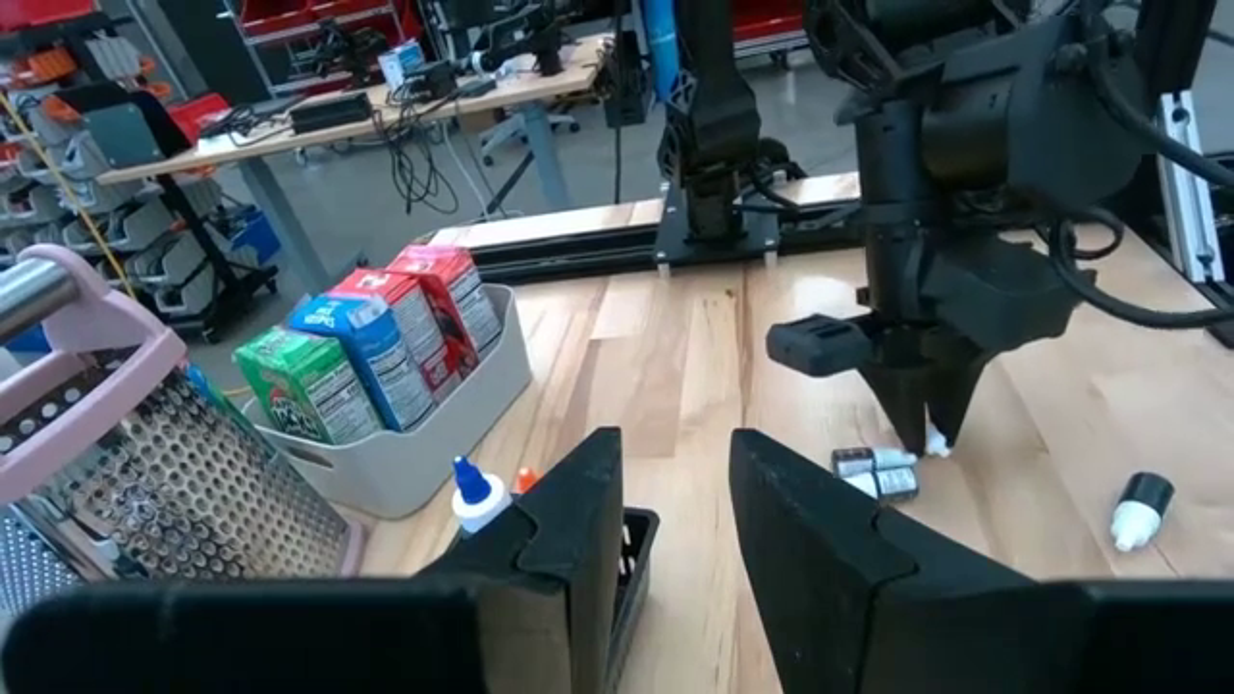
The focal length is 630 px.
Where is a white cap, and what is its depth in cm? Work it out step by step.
Pixel: (1138, 521)
Edges: (1126, 552), (1142, 503)
Size in the image = √((1142 - 1126)² + (552 - 503)²) = 52 px
Actual size ≈ 2.7 cm
Depth = focal length × actual size / size in the image = 630 × 2.7 / 52 = 32.7 cm
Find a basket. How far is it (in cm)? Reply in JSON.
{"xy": [382, 473], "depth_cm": 41.7}
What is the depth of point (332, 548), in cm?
41.1
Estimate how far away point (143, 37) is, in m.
4.50
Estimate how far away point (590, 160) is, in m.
3.50
